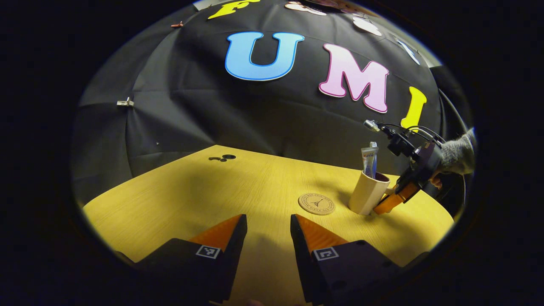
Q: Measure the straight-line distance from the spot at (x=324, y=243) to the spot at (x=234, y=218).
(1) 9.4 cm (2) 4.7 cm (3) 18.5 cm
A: (1)
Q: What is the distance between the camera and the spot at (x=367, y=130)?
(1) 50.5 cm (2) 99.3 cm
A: (1)
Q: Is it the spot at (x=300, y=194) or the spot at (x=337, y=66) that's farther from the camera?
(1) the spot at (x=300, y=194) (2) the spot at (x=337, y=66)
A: (2)
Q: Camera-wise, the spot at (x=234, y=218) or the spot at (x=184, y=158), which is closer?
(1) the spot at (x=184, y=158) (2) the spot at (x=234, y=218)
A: (2)
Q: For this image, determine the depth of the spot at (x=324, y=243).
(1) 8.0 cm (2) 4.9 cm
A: (1)
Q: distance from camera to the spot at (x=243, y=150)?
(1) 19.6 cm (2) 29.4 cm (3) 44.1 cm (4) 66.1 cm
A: (4)
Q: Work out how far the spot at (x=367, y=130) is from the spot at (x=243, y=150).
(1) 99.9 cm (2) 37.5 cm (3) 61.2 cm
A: (3)
